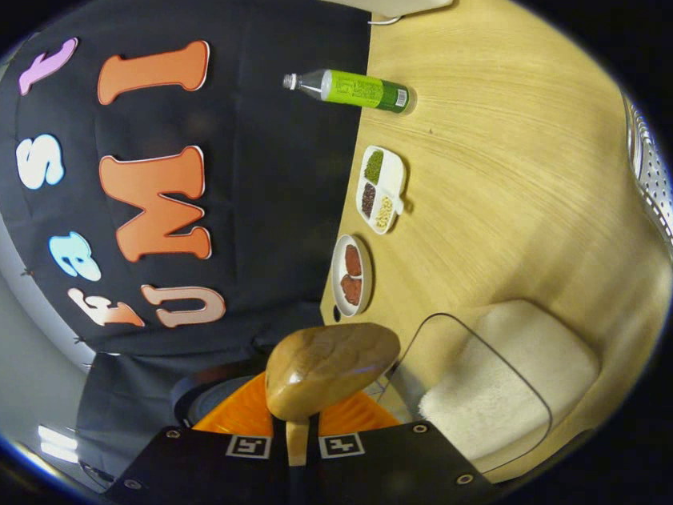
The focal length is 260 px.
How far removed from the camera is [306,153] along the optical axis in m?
0.603

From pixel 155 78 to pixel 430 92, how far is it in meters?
0.592

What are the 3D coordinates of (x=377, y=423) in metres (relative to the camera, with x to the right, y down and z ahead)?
(0.020, 0.077, 0.081)

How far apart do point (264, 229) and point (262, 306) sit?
0.380 metres

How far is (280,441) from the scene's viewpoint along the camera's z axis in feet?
0.218

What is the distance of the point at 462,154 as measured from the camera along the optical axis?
28.5 cm

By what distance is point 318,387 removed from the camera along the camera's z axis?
0.074 metres

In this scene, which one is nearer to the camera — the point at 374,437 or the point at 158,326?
the point at 374,437

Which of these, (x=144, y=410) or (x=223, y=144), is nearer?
(x=223, y=144)

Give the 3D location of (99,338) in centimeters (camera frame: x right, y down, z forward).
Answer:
(-115.9, 50.7, 80.3)

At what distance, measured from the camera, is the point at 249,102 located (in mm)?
476

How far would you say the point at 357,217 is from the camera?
64.6 cm

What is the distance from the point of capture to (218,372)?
29.3cm

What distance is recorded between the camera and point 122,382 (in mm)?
805

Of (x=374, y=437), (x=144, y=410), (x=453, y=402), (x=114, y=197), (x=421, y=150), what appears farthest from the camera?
(x=144, y=410)

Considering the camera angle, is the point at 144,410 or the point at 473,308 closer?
the point at 473,308

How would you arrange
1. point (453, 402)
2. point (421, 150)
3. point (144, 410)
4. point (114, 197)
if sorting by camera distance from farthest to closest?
point (144, 410)
point (114, 197)
point (421, 150)
point (453, 402)

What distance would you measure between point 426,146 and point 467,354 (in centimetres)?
34.0

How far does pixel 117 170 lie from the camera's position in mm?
453

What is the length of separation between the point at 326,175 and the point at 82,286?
1018 mm

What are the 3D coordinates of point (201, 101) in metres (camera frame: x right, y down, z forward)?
(-0.293, -0.404, 0.435)

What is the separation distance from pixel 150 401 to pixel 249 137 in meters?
1.348

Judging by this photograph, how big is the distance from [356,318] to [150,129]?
781 millimetres
